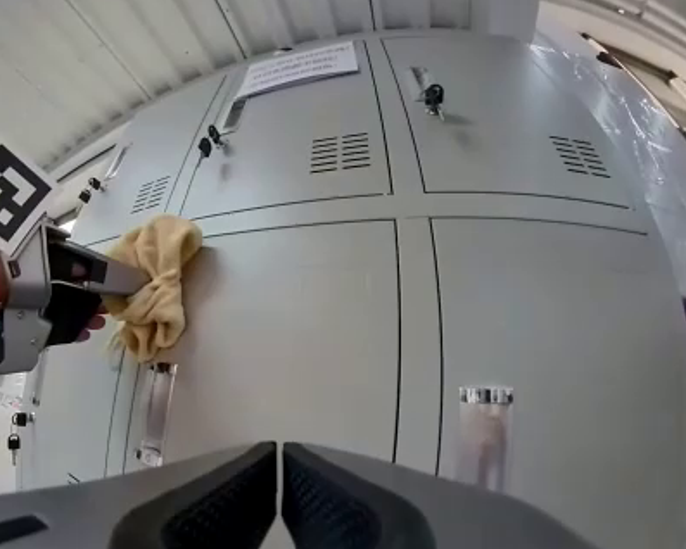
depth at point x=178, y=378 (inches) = 7.9
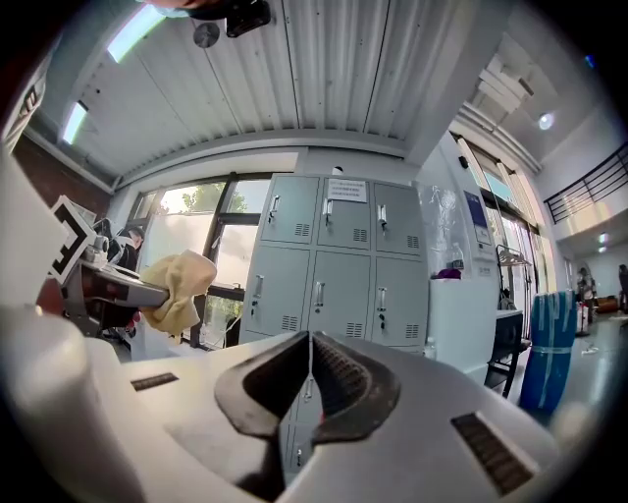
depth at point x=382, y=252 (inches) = 26.9
